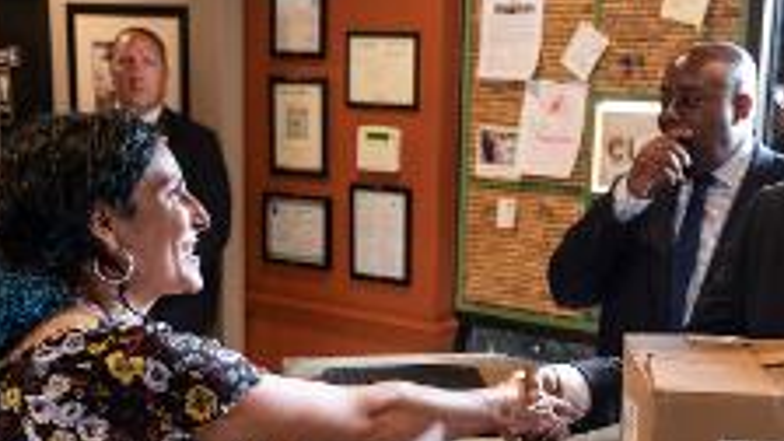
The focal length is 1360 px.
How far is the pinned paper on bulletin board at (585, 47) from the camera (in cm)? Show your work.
Edges: (597, 27), (570, 74)
Real span ≈ 14.8 cm
Span in the image = √((597 - 570)² + (74 - 27)²) = 54 px
Distance from the camera = focal length × real span / span in the image = 1360 × 14.8 / 54 = 372.7 cm
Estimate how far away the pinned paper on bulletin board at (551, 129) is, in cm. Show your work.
Edges: (551, 80), (551, 178)
Real span ≈ 27.9 cm
Span in the image = 178 - 80 = 98 px
Distance from the camera = focal length × real span / span in the image = 1360 × 27.9 / 98 = 387.2 cm
